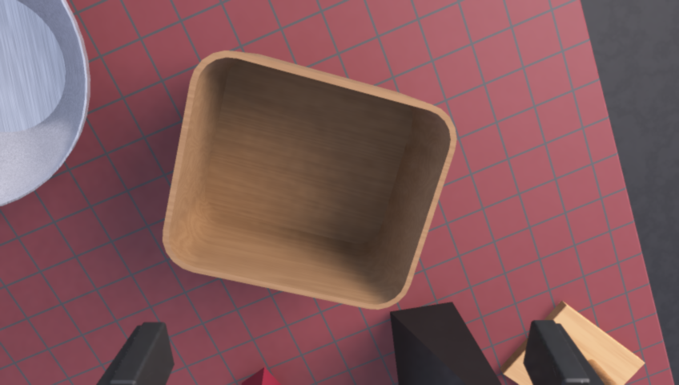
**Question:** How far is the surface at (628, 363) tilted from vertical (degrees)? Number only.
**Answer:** 90

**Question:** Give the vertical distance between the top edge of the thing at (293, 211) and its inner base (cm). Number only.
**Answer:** 10

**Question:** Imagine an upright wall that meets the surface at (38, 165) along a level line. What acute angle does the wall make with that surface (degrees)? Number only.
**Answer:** 33

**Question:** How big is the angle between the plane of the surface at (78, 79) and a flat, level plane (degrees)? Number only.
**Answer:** 51

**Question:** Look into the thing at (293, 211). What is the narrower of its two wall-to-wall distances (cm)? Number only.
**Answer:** 12

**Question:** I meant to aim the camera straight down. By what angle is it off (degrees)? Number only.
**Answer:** 16

